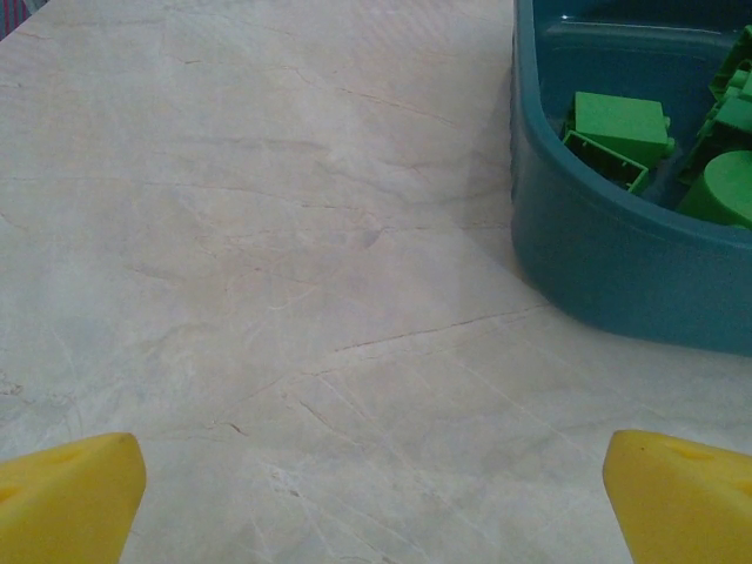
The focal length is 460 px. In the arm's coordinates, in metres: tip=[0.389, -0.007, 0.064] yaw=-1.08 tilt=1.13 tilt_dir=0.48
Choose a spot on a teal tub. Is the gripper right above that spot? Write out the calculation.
Teal tub: pixel (612, 269)
Where the gripper would land: (371, 511)
Offset right in the image ≈ 0.067 m
Offset up in the image ≈ 0.051 m
Image right, in the arm's axes = (cos(yaw), sin(yaw)) = (cos(-1.08), sin(-1.08)) = (0.471, -0.882)
Image up, in the arm's axes = (-sin(yaw), cos(yaw)) = (0.882, 0.471)
Move = offset right × image right + offset up × image up = 0.067 × (0.471, -0.882) + 0.051 × (0.882, 0.471) = (0.077, -0.035) m
Goal = tip + move = (0.389, -0.007) + (0.077, -0.035) = (0.466, -0.042) m
Length of the move = √(0.077² + (-0.035)²) = 0.085 m
Lined up (within 0.02 m)? 0.085 ≥ 0.02, so no
